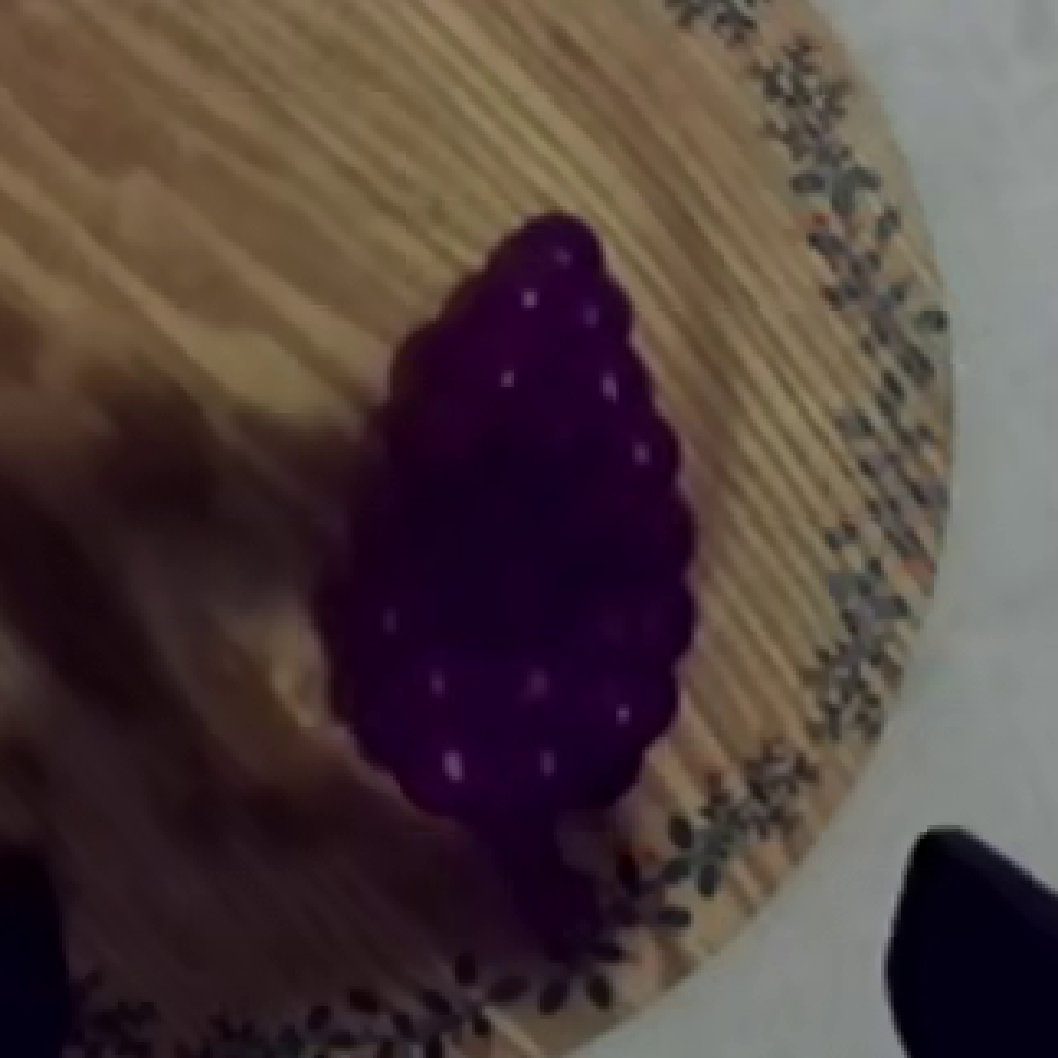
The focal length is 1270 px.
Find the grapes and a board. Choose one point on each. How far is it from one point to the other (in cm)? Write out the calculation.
Grapes: at (525, 529), depth ≈ 27.3 cm
Board: at (76, 181), depth ≈ 27.5 cm
Gap in the image plane ≈ 12.9 cm
Depth gap = 27.5 - 27.3 = 0.2 cm
Distance = √(gap in the image plane² + depth gap²) = √(12.9² + 0.2²) = 12.9 cm
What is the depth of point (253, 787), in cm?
28.4
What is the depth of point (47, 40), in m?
0.273
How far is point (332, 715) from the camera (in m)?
0.283
